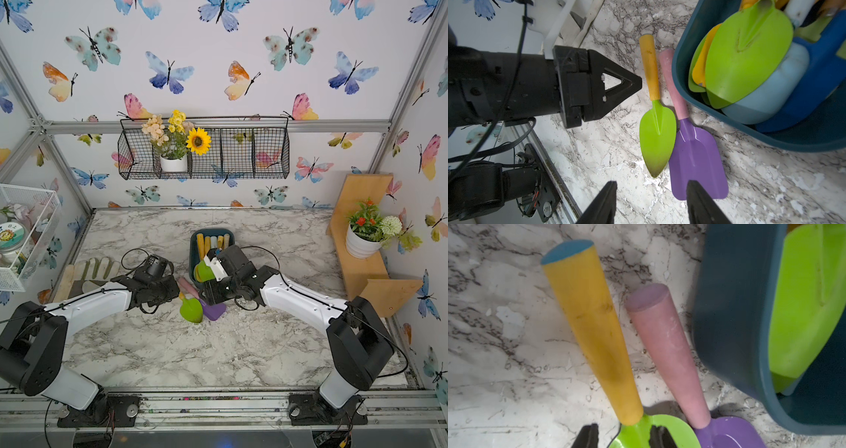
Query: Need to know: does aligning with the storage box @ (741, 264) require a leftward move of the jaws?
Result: No
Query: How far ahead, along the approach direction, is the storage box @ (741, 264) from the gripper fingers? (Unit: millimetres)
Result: 52
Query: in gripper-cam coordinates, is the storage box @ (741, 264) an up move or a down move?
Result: up
